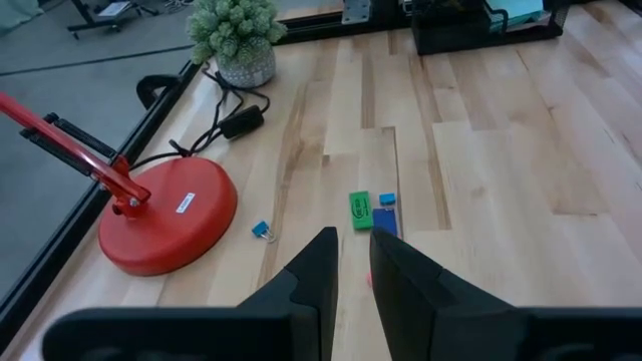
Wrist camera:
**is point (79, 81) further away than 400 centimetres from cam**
No.

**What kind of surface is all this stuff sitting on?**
It's sitting on a light wooden tabletop with a visible plank pattern.

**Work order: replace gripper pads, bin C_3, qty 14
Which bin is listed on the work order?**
C_3

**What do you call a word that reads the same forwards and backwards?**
It's called a palindrome, like "level".

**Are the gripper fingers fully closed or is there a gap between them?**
There's a gap between them

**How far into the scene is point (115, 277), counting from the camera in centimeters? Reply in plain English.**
The camera is separated from point (115, 277) by 32.5 centimetres.

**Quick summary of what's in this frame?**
A dark two-fingered gripper is over a wooden table with a few small green and blue items, a red lamp base, a black cable and a potted plant.

